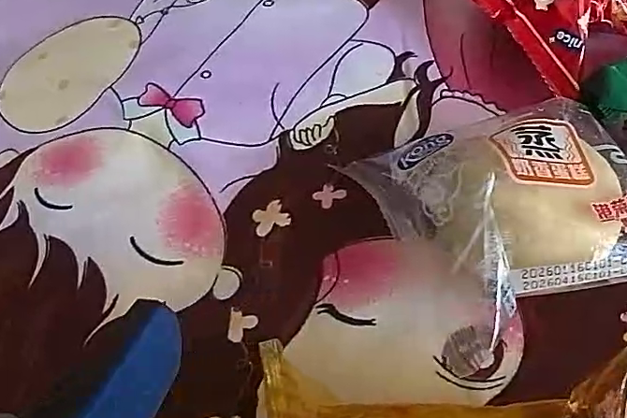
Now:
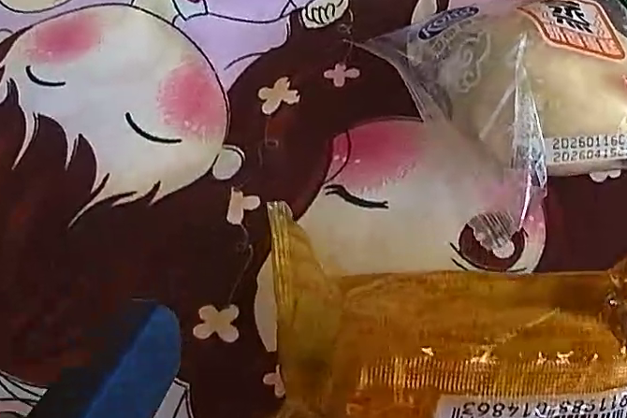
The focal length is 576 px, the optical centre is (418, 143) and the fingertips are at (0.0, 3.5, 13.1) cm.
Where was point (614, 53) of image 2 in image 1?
[583, 178]
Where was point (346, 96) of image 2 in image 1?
[334, 217]
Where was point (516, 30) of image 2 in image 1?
[484, 169]
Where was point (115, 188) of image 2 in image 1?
[124, 308]
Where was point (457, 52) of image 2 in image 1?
[430, 187]
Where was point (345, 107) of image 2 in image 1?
[334, 228]
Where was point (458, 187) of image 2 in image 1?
[441, 302]
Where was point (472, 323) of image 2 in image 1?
out of view
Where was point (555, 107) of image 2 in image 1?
[524, 240]
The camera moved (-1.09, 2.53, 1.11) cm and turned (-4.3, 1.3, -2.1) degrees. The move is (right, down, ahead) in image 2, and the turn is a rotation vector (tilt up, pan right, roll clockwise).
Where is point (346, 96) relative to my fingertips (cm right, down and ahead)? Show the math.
Match in image 1: (334, 217)
Lens distortion: small
Without the rotation = (334, 217) rotated by (4.3, -1.3, 2.1) degrees = (319, 170)
Shift in y = 170 - 96 = 74 px
Pixels from centre = 170 - 143 = 27 px
Depth = (focal length * move down - pixels from centre * move ahead) / shift = (576 * 2.53 - 27 * 1.11) / 74 = (1457.28 - 29.97) / 74 = 1427.31 / 74 = 19.3 cm
Right of the camera = (x - centre x) * depth / focal length = (346 - 418) * 19.3 / 576 = -2.4 cm
Down from the camera = (y - centre y) * depth / focal length = (96 - 143) * 19.3 / 576 = -1.6 cm
Offset = (right, down, depth) - fingertips = (-2.4, -1.6, 19.3) - (0.0, 3.5, 13.1) = (-2.4, -5.1, 6.2) cm
Between the fingers? no
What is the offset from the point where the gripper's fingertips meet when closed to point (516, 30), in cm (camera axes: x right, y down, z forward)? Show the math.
Match in image 1: (484, 169)
Lens distortion: small
Without the rotation = (484, 169) rotated by (4.3, -1.3, 2.1) degrees = (471, 128)
Shift in y = 128 - 30 = 98 px
Pixels from centre = 128 - 143 = -15 px
Depth = (focal length * move down - pixels from centre * move ahead) / shift = (576 * 2.53 - (-15) * 1.11) / 98 = (1457.28 - (-16.65)) / 98 = 1473.93 / 98 = 15.0 cm
Right of the camera = (x - centre x) * depth / focal length = (516 - 418) * 15.0 / 576 = 2.6 cm
Down from the camera = (y - centre y) * depth / focal length = (30 - 143) * 15.0 / 576 = -2.9 cm
Offset = (right, down, depth) - fingertips = (2.6, -2.9, 15.0) - (0.0, 3.5, 13.1) = (2.6, -6.4, 1.9) cm
Between the fingers? no
